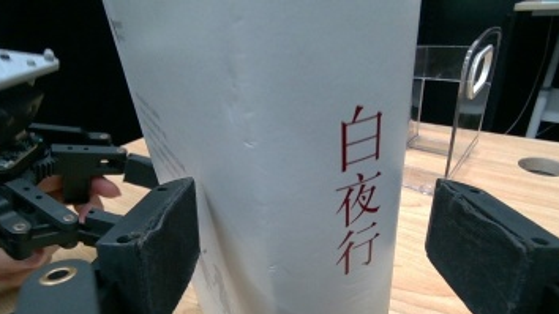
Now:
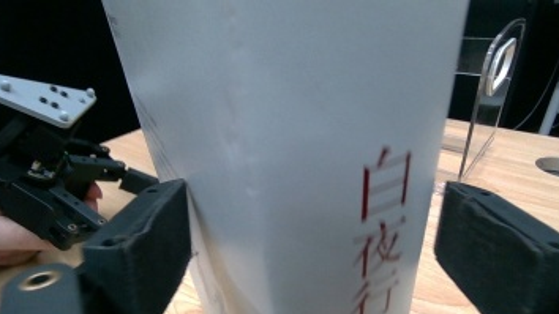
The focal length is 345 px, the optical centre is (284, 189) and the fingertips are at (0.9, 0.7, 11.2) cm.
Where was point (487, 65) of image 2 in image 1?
[465, 70]
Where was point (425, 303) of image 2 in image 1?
[416, 295]
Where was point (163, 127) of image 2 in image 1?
[165, 115]
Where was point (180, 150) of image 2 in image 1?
[185, 133]
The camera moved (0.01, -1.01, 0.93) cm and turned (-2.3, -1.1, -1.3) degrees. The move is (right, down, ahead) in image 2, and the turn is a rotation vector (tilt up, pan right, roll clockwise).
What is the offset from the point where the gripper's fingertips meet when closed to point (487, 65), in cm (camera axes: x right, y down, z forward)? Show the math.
In image 1: (465, 70)
Lens distortion: small
With the camera's turn undone = (465, 70) rotated by (2.3, 1.1, 1.3) degrees = (479, 57)
Disparity in x = 479 - 487 = -8 px, too small to triangulate
Depth by eye ≈ 27.8 cm
Right of the camera ≈ 16.5 cm
Down from the camera ≈ -10.1 cm
From the fingertips = (right, down, depth) - fingertips = (16.5, -10.1, 27.8) - (0.9, 0.7, 11.2) = (15.6, -10.8, 16.6) cm
Between the fingers? no
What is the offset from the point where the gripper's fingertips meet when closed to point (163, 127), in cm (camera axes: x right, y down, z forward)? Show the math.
In image 1: (165, 115)
Lens distortion: small
With the camera's turn undone = (165, 115) rotated by (2.3, 1.1, 1.3) degrees = (173, 98)
Disparity in y = 98 - 127 = -29 px
Pixels from centre = 98 - 189 = -91 px
Depth = (focal length * move down - pixels from centre * move ahead) / disparity = (345 * (-1.01) - (-91) * 0.93) / (-29) = (-348.45 - (-84.63)) / (-29) = -263.82 / (-29) = 9.1 cm
Right of the camera = (x - centre x) * depth / focal length = (163 - 284) * 9.1 / 345 = -3.2 cm
Down from the camera = (y - centre y) * depth / focal length = (127 - 189) * 9.1 / 345 = -1.6 cm
From the fingertips = (right, down, depth) - fingertips = (-3.2, -1.6, 9.1) - (0.9, 0.7, 11.2) = (-4.1, -2.3, -2.1) cm
Between the fingers? no
